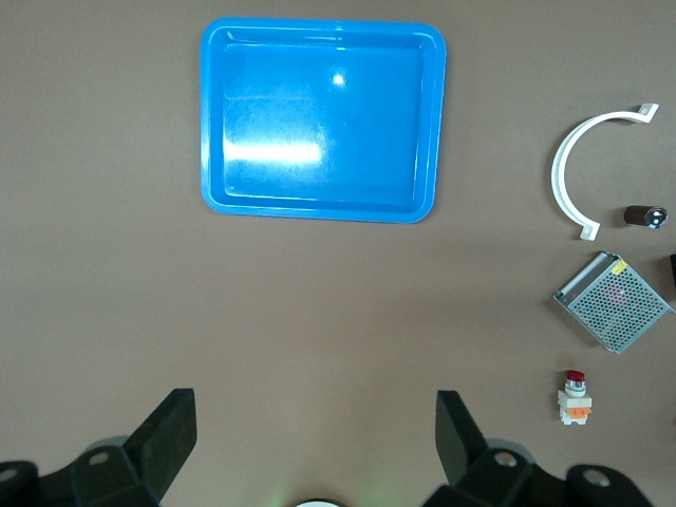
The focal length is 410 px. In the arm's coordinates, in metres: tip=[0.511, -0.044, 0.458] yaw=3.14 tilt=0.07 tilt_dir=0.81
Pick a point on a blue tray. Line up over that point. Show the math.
Blue tray: at (322, 210)
Where the gripper would land: (348, 257)
Gap right in the picture ≈ -0.035 m
Gap up in the picture ≈ 0.072 m
Picture right, in the arm's axes = (cos(yaw), sin(yaw)) = (cos(3.14), sin(3.14)) = (-1.000, 0.002)
Picture up, in the arm's axes = (-sin(yaw), cos(yaw)) = (-0.002, -1.000)
Move = gap right * picture right + gap up * picture up = -0.035 * (-1.000, 0.002) + 0.072 * (-0.002, -1.000) = (0.035, -0.072) m
New position = tip + move = (0.511, -0.044) + (0.035, -0.072) = (0.546, -0.116) m
Distance to move = sqrt(0.035^2 + (-0.072)^2) = 0.080 m
Lined up to begin with (within 0.02 m)? 0.080 >= 0.02, so no
